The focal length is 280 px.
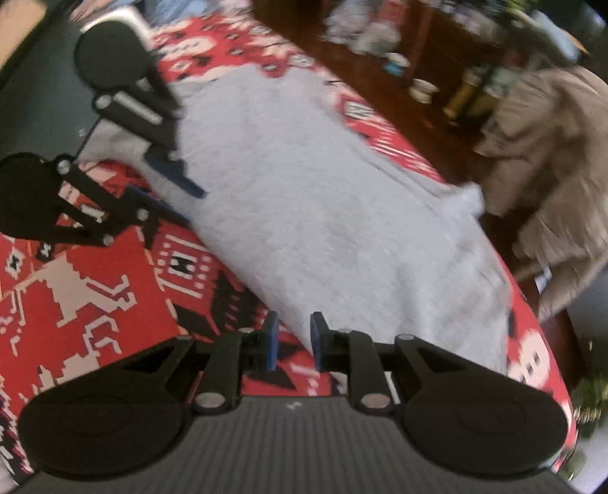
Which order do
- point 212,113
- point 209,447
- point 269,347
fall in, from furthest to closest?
point 212,113 → point 269,347 → point 209,447

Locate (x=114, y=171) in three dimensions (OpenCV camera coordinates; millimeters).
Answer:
(-173, -76, 226)

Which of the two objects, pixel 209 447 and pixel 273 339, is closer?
pixel 209 447

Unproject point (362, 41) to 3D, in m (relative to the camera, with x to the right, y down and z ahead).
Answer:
(0.417, -1.252, 1.309)

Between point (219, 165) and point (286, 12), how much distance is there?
2153mm

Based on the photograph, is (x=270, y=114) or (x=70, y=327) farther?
(x=270, y=114)

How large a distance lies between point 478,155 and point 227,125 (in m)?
0.93

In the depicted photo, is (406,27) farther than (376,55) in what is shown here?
No

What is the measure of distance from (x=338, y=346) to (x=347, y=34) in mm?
1956

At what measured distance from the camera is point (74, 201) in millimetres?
205

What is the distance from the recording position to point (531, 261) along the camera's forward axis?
0.63 m

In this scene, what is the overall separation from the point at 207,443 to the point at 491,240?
1.16m

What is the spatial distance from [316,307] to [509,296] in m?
0.20

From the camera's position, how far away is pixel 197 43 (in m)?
0.33

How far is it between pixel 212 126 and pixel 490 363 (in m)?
0.35

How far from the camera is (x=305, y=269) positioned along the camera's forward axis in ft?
0.68

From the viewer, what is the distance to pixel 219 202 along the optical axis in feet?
0.72

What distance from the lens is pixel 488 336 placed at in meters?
0.20

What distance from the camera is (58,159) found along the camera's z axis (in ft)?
0.32

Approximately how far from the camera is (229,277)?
0.671 feet

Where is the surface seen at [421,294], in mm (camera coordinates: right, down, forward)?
(104, 35, 210)

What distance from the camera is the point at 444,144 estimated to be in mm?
1090

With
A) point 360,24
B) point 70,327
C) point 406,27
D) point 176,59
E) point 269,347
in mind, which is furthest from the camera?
point 360,24
